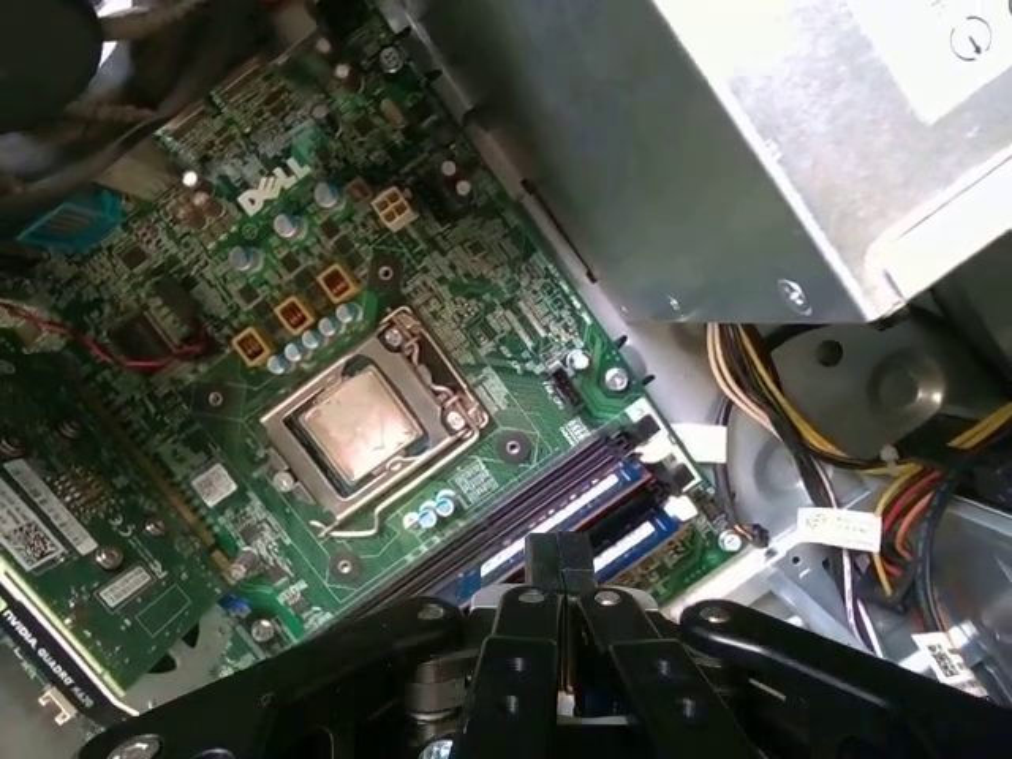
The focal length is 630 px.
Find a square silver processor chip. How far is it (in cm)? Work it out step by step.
Position in the image: (359, 426)
Edges: (321, 453), (396, 397)
Apparent span = sqrt((396 - 321)^2 + (453 - 397)^2) = 94 px
Actual span ≈ 3.3 cm
Depth = focal length * actual span / apparent span = 630 * 3.3 / 94 = 22.1 cm
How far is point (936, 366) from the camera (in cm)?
23.0
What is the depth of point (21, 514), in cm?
16.1
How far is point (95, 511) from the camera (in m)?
0.183
